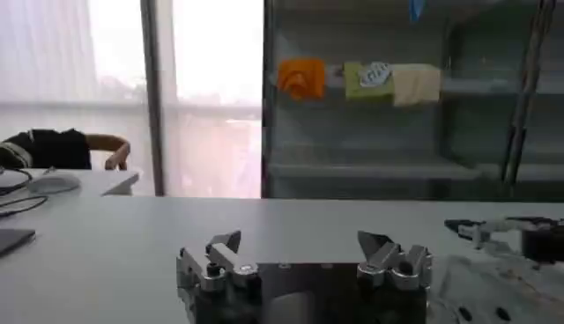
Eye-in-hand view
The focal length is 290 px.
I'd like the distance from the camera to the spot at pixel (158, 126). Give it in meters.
Around 1.787 meters.
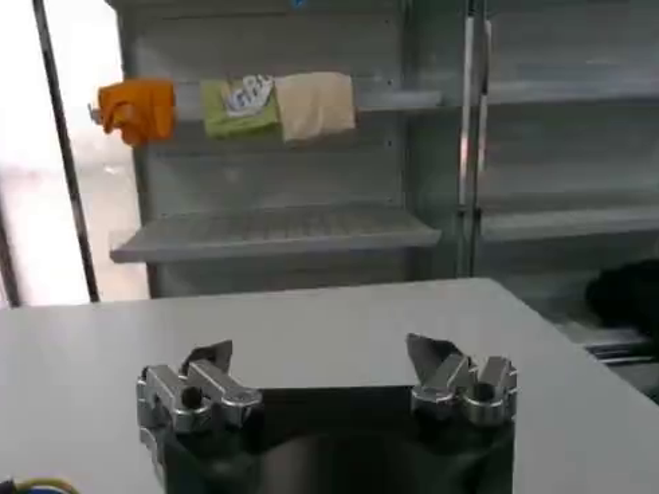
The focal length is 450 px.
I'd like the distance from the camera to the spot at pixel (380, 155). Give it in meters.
Around 1.543 meters.
